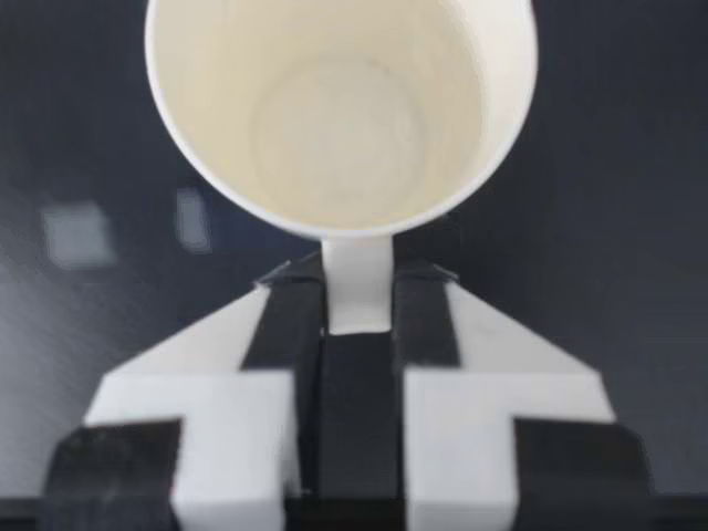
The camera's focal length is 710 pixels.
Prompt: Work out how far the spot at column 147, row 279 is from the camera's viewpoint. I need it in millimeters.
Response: About 244mm

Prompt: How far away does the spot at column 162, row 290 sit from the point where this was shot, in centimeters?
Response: About 24.3cm

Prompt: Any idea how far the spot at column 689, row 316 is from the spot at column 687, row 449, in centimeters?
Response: About 4.4cm

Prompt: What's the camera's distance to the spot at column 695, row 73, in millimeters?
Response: About 228mm

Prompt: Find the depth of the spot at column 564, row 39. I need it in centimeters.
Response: About 23.1cm

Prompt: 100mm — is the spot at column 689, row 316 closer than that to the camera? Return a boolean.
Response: False

